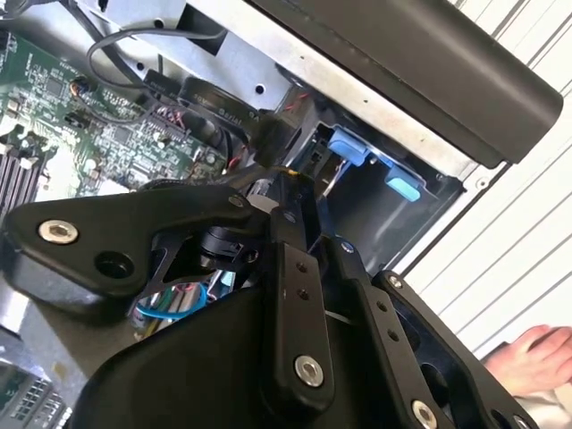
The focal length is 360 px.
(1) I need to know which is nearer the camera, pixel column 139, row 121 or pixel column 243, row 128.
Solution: pixel column 243, row 128
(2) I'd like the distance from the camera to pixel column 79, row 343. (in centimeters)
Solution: 6.3 centimeters
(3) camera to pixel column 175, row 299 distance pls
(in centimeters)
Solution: 30.2 centimeters
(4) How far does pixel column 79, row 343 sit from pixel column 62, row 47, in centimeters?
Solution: 29.3 centimeters
